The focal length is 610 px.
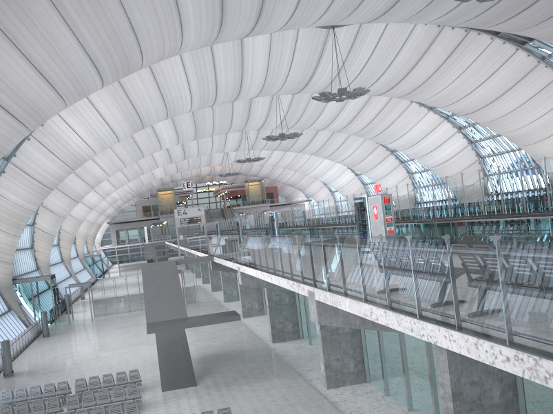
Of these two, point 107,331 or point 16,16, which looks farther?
point 107,331

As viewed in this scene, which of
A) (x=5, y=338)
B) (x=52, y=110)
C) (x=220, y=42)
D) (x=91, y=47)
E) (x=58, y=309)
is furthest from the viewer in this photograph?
(x=58, y=309)

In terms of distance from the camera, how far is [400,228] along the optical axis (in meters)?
19.4

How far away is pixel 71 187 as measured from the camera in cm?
6073

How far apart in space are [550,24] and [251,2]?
18321 mm

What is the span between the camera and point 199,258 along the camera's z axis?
30.4 meters

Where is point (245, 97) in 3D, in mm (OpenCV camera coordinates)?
(-2551, -8985, 50487)

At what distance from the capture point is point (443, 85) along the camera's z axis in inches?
1979

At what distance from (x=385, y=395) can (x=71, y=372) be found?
17.1 m

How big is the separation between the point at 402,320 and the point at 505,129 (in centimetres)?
5087

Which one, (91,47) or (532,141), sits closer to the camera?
(91,47)

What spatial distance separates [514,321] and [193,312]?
43.4 meters

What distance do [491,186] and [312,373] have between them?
12138 millimetres

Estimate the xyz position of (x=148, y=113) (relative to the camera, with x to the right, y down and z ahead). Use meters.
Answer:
(-9.46, -6.88, 45.26)

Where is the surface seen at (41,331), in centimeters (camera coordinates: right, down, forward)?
(-1779, 942, 4621)

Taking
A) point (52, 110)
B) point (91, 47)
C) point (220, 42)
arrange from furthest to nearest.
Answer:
point (220, 42) → point (52, 110) → point (91, 47)

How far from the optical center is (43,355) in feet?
119

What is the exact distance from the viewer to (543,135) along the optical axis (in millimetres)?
52913

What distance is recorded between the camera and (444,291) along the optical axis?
6867 millimetres

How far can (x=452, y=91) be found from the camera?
50.9 metres

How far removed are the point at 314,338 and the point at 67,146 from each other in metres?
23.4

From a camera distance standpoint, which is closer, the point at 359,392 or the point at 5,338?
the point at 359,392

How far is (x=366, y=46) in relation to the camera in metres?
45.1
